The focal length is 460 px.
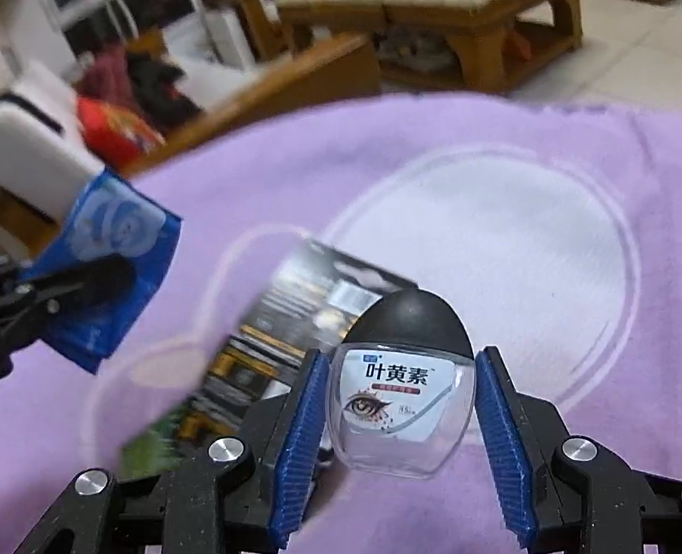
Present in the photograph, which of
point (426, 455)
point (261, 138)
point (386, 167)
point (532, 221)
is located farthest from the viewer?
point (261, 138)

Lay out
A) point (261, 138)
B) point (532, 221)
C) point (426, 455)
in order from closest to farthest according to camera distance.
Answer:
1. point (426, 455)
2. point (532, 221)
3. point (261, 138)

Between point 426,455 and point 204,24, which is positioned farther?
point 204,24

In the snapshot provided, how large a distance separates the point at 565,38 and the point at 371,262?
211.7 cm

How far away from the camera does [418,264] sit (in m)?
0.23

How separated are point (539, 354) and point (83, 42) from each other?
12.062ft

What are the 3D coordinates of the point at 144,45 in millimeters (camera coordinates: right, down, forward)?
(-1240, -1378, 2370)

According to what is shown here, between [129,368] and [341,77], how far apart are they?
2.740 ft

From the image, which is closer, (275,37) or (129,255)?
(129,255)

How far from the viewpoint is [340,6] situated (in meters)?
1.84

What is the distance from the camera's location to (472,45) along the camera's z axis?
4.806 ft

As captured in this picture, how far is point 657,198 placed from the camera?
0.602 ft

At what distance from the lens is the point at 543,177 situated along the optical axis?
22.0cm

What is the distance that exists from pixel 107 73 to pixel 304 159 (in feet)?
4.23

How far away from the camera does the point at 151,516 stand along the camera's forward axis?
6.9 cm

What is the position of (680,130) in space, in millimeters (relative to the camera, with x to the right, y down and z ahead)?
(199, -86, 207)

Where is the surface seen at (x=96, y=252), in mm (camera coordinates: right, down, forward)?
(-93, -8, 157)

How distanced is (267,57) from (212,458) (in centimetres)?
310.3

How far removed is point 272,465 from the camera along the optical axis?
0.08 m

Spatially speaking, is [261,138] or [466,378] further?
[261,138]

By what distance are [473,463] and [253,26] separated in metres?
3.05

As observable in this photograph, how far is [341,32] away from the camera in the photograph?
1.98 metres

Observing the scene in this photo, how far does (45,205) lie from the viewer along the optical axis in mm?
811
